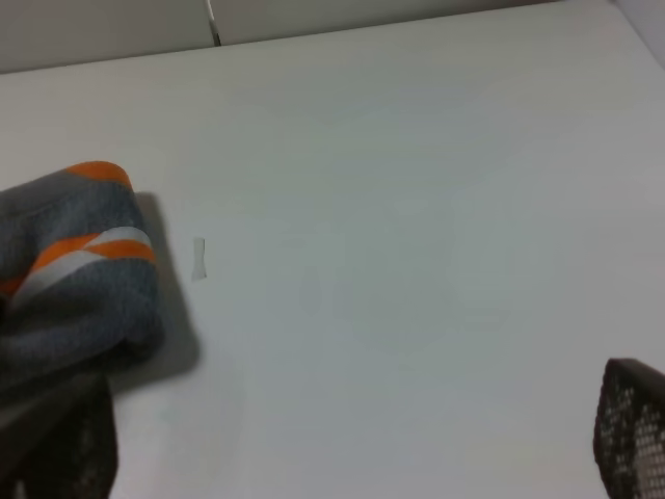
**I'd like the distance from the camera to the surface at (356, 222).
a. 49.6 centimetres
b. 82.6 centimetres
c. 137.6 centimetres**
a

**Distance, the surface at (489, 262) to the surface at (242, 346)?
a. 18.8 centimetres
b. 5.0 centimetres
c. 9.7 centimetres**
a

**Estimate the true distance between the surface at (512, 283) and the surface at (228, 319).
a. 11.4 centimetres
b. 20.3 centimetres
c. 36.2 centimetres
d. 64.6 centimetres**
b

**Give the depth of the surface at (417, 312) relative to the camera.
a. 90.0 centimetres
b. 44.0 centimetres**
b

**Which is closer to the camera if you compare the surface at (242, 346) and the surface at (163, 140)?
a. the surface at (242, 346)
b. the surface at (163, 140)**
a

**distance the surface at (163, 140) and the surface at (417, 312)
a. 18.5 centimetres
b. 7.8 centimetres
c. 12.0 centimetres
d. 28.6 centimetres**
d

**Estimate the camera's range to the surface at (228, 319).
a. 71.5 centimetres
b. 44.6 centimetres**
b

